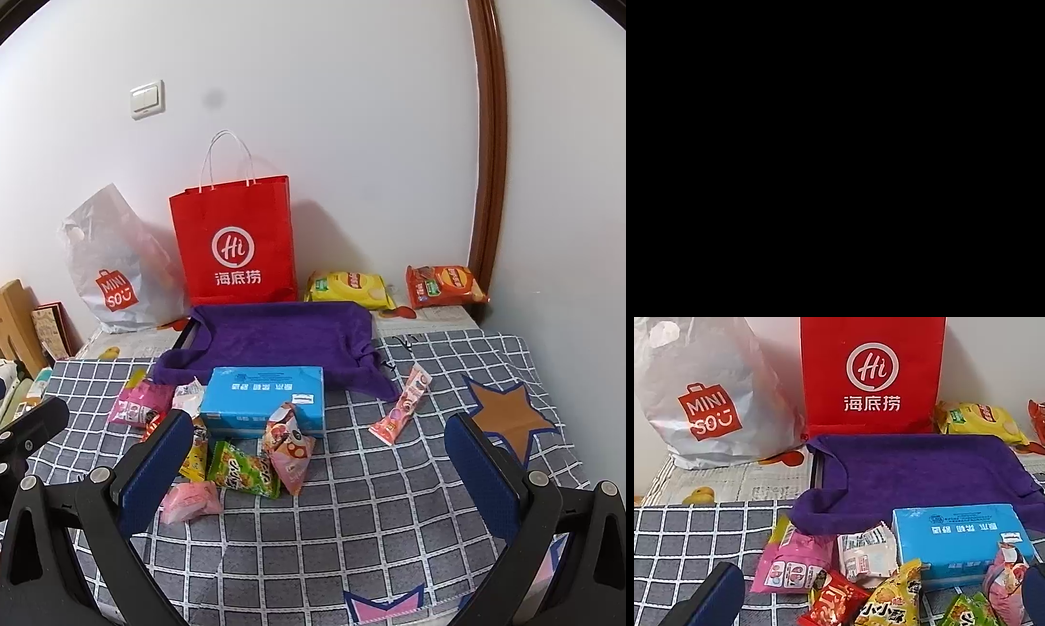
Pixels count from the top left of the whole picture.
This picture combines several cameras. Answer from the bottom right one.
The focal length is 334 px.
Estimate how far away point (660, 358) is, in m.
0.39
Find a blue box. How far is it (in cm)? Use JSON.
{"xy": [958, 538], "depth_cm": 35.3}
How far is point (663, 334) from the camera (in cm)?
35.9
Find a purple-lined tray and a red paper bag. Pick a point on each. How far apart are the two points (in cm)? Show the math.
Purple-lined tray: at (917, 468), depth ≈ 55.6 cm
Red paper bag: at (872, 365), depth ≈ 51.9 cm
Offset in the image plane ≈ 18.2 cm
Depth offset = 55.6 - 51.9 = 3.7 cm
Total distance = sqrt(offset in the image plane^2 + depth offset^2) = sqrt(18.2^2 + 3.7^2) = 18.6 cm
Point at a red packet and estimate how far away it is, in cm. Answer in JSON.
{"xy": [836, 604], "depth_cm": 31.1}
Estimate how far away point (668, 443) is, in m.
0.49
